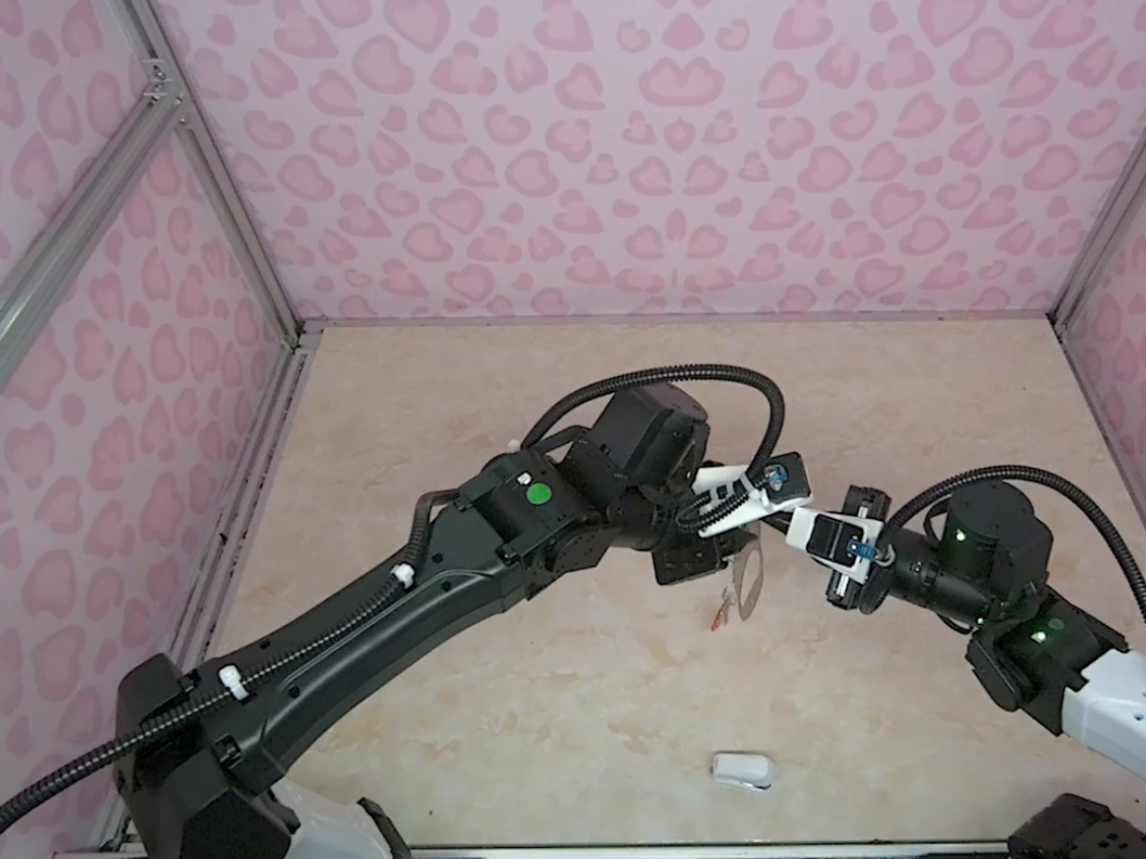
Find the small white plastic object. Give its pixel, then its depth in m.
(734, 768), 0.810 m
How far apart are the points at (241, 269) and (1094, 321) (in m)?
1.24
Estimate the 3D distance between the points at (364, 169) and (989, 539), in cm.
86.9
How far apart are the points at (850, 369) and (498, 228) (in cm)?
54.0
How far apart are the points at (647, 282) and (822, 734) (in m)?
0.66
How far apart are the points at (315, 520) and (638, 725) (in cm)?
47.6
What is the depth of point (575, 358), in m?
1.19
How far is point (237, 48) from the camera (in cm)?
93.4
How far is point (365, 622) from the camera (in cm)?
44.6
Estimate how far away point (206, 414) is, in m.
1.06
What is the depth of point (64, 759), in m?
0.38
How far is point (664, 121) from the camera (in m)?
1.01
